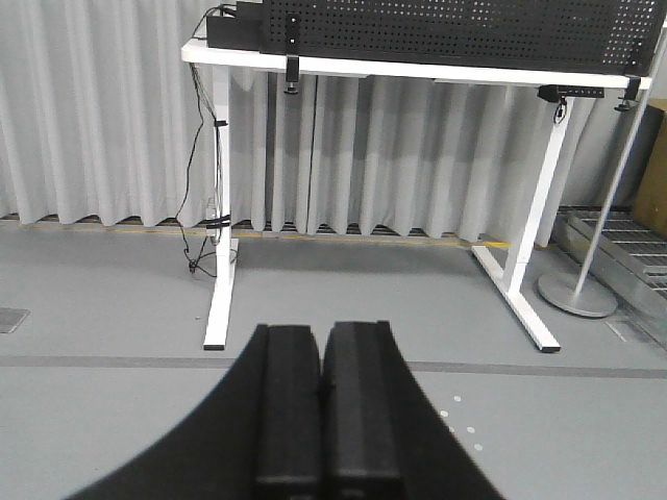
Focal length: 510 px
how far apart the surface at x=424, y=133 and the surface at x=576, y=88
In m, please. 0.79
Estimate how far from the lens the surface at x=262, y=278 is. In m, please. 1.90
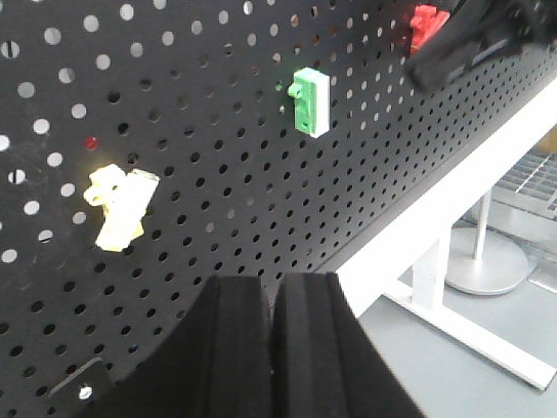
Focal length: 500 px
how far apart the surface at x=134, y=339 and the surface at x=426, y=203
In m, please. 0.30
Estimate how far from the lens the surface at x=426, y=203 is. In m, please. 0.47
